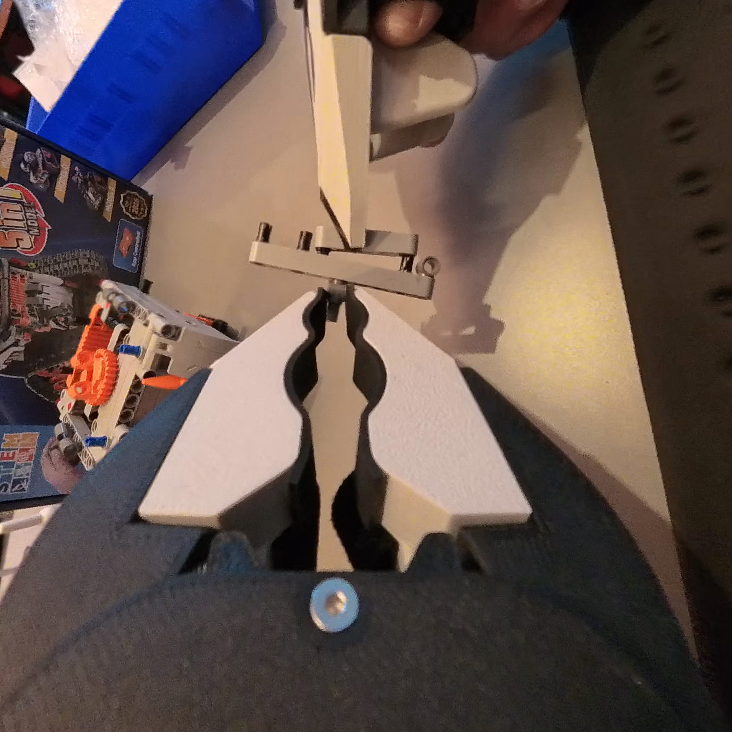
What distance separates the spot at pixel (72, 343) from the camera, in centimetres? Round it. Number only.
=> 34
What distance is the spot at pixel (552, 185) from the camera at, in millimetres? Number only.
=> 183
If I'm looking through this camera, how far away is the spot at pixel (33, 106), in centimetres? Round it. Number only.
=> 39
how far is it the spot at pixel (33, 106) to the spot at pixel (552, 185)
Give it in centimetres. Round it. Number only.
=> 55
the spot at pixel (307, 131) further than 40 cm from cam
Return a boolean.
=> false
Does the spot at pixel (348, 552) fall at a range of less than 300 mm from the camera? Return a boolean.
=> true
